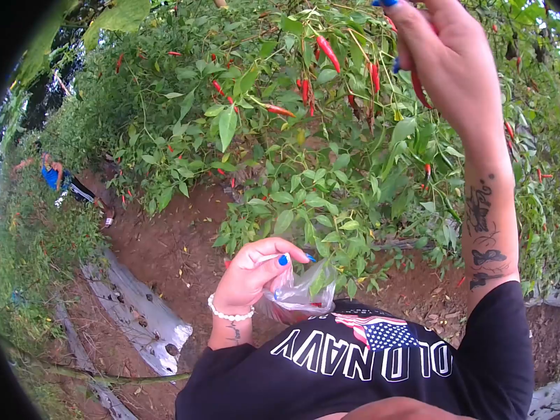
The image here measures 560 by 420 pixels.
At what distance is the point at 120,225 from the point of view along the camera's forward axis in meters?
2.256

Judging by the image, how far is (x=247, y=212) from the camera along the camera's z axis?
0.508 m

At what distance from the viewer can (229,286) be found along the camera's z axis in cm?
23.8

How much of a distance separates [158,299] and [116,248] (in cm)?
97.5

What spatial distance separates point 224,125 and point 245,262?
0.157m

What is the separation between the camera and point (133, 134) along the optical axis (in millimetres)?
436

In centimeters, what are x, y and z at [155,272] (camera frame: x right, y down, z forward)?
(-116.2, 54.5, 166.9)

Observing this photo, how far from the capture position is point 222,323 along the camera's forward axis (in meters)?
0.279

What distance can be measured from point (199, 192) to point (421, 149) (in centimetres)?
186.5

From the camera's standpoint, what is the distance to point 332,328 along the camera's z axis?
0.244 metres

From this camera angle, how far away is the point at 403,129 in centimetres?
20.0

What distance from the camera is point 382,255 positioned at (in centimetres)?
70.9

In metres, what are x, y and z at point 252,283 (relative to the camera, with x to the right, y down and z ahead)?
(-0.032, 0.080, 0.226)

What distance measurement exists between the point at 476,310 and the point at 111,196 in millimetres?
3896

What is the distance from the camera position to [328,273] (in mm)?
325

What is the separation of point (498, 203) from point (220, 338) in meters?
0.380

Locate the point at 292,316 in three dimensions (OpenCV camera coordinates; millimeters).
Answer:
(18, 181, 334)

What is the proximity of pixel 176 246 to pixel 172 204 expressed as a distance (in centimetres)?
44.4
